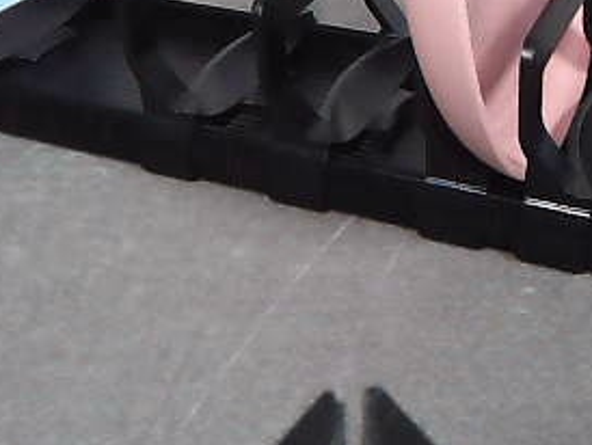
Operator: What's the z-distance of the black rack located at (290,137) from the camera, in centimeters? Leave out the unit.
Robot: 36.2
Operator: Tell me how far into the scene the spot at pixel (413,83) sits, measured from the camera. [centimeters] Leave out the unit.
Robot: 41.5
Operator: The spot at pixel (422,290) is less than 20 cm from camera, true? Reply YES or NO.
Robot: NO
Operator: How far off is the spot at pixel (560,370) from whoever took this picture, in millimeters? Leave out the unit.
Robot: 291
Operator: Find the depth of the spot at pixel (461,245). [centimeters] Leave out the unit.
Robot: 34.3
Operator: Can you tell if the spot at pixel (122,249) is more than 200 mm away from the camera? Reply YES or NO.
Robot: YES
